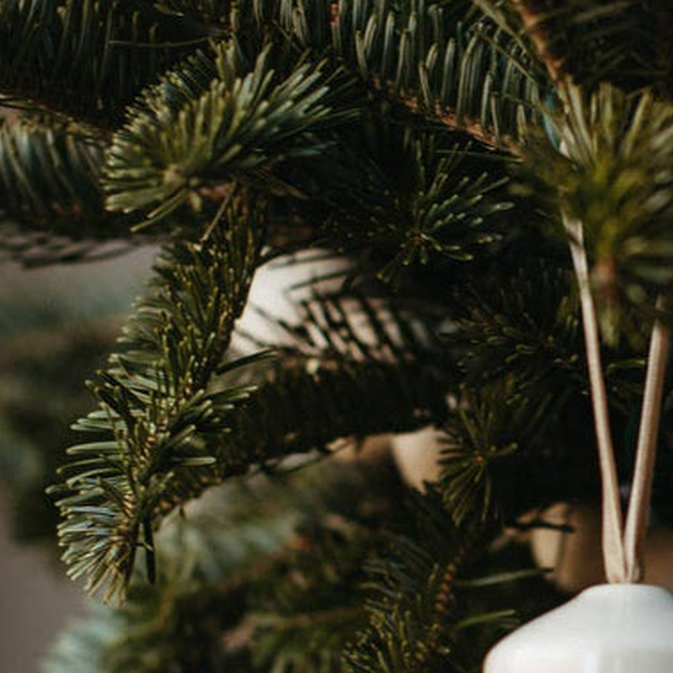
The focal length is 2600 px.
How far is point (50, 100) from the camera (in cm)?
52.3
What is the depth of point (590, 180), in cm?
45.4
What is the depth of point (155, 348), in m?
0.51
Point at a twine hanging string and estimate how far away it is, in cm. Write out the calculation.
Position in the image: (647, 432)
Endpoints: (579, 229), (634, 581)
Size in pixels = √((634 - 579)² + (581 - 229)²) = 356 px
True size ≈ 7.0 cm
Depth = focal length × true size / size in pixels = 2600 × 7.0 / 356 = 51.1 cm
